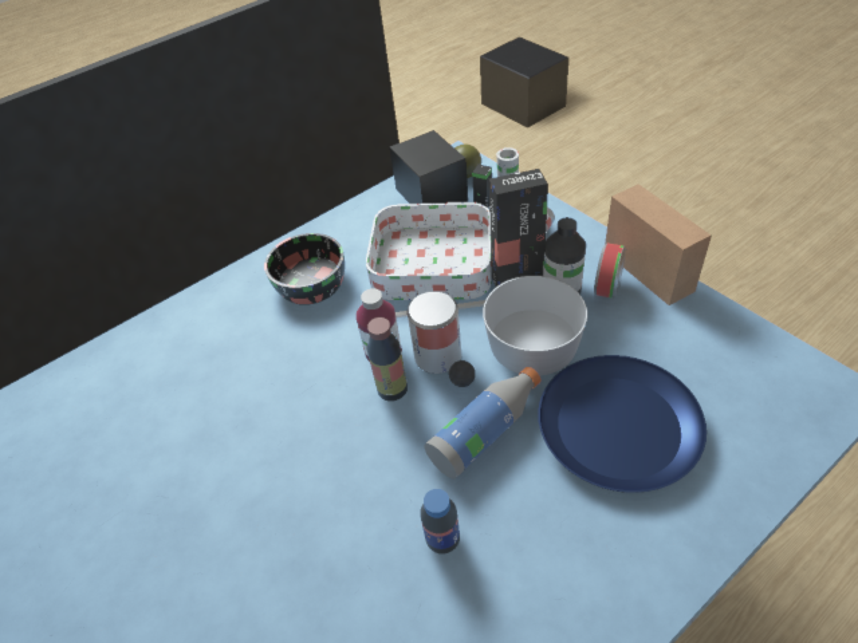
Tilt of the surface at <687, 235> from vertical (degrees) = 90
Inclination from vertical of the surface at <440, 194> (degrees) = 0
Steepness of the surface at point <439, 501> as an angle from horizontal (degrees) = 1
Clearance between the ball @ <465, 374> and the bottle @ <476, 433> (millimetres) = 34
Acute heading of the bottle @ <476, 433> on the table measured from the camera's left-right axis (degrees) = 45
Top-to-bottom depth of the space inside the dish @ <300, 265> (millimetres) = 47
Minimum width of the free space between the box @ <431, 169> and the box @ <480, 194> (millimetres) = 17
